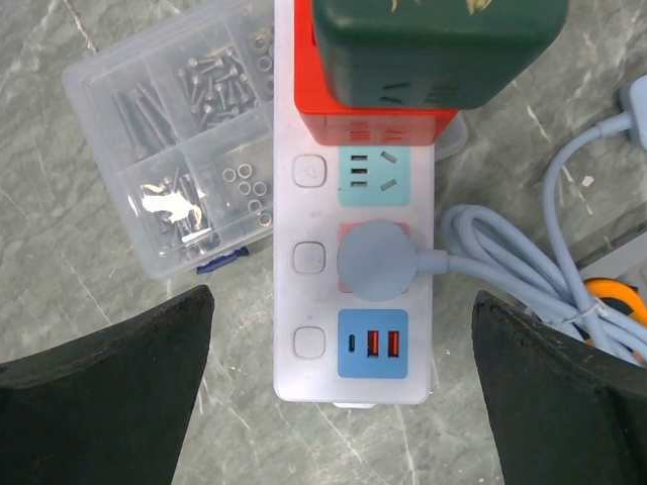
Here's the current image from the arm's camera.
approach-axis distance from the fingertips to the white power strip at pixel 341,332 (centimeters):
2.0
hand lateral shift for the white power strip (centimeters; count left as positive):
0.3
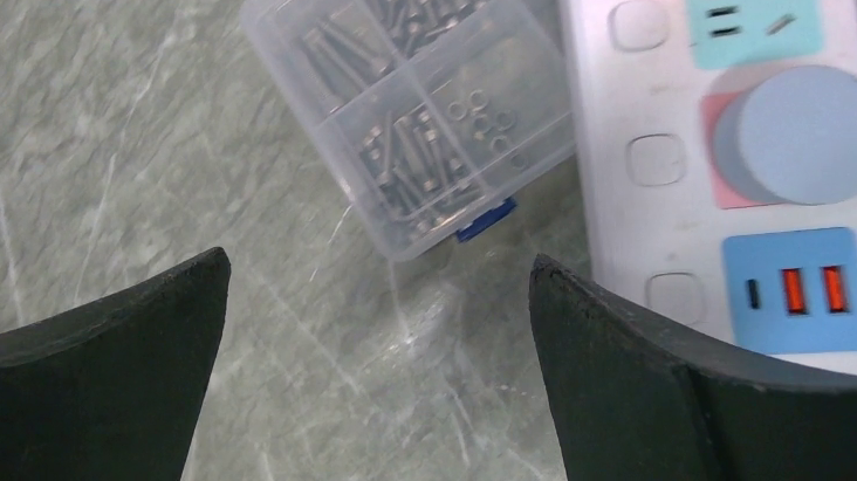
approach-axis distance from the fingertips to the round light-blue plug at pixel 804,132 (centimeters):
1.5
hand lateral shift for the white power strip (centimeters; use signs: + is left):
-8.6
